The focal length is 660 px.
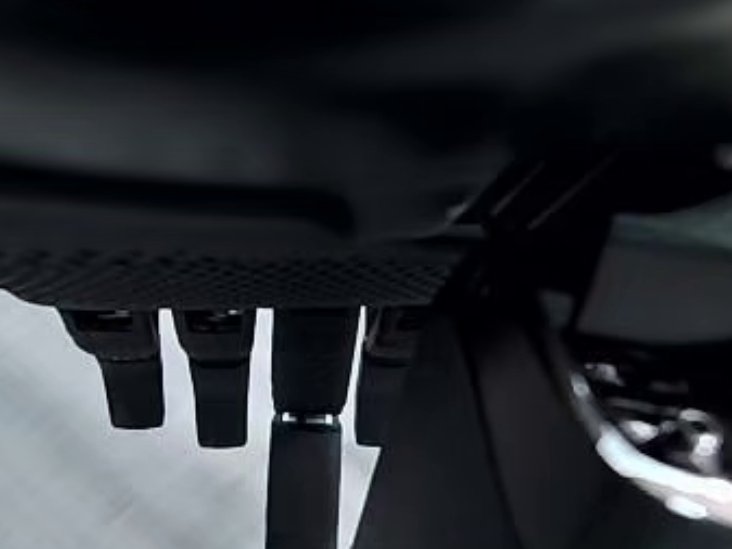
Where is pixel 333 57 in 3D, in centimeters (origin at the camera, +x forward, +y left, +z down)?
(5.5, 0.3, -1.7)

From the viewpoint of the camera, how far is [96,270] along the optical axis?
0.082 meters

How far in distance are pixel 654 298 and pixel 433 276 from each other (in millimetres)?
27

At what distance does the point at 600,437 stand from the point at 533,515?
1.0 cm

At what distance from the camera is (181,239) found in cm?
7.3

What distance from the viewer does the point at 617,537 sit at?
0.060m

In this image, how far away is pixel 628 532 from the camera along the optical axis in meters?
0.060

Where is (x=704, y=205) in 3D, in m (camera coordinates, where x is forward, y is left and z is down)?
(0.064, -0.029, -0.005)

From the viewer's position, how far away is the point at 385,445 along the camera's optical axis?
0.085 m

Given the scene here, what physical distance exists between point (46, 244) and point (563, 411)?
2.32 inches

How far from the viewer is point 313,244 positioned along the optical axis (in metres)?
0.075

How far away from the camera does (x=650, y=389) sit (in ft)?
0.224

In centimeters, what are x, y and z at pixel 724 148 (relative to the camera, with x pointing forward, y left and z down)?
(6.4, -3.0, -1.0)

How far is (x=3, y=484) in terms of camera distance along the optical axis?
1.836 ft

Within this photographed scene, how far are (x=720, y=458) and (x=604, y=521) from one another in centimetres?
1.3

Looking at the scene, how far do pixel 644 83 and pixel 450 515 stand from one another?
4.5cm

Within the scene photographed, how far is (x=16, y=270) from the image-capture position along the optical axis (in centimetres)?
8.0

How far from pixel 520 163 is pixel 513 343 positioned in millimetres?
17
